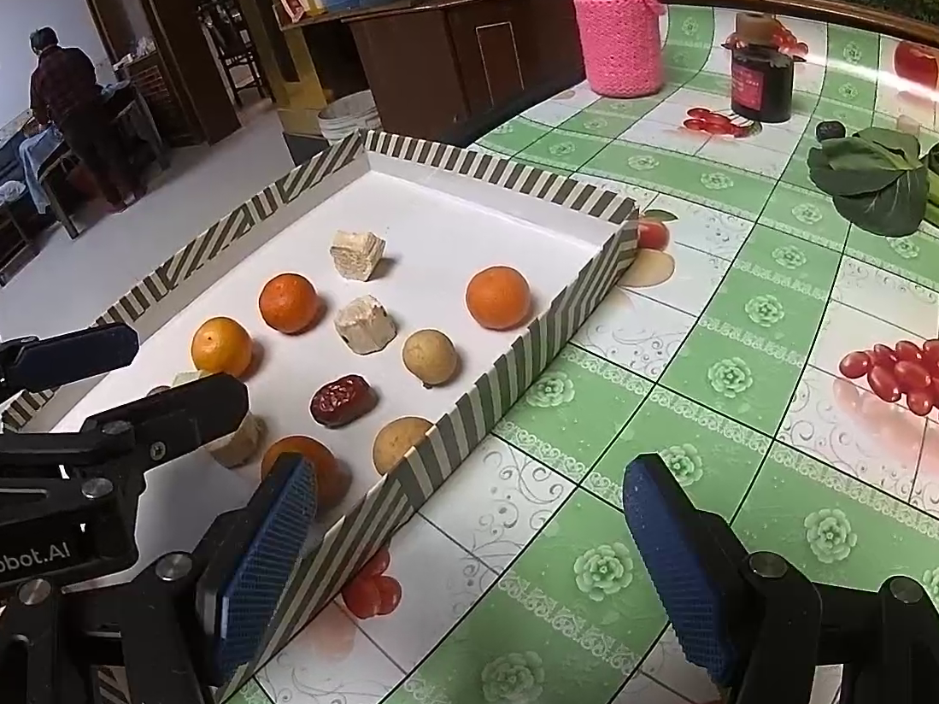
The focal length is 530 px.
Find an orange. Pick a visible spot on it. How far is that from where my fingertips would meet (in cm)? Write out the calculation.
Where the fingertips would meet: at (470, 467), depth ~ 12.9 cm
Orange: at (497, 291), depth ~ 24.2 cm
Forward = object depth - fingertip depth = 24.2 - 12.9 = 11.3 cm
Right of the fingertips ~ 1.3 cm
Down from the fingertips ~ -5.1 cm
Total distance = sqrt(forward**2 + right**2 + down**2) = sqrt(11.3**2 + 1.3**2 + (-5.1)**2) = 12.5 cm
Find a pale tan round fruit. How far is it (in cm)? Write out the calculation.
Location: (426, 353)
Edge pixels: (410, 335), (451, 377)
Apparent size = sqrt((451 - 410)**2 + (377 - 335)**2) = 59 px
Actual size ~ 2.6 cm
Depth = focal length * actual size / apparent size = 530 * 2.6 / 59 = 23.4 cm
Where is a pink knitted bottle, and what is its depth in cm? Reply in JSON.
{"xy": [616, 2], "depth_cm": 38.2}
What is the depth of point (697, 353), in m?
0.22
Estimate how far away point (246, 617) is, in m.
0.07
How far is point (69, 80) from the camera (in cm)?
219.6
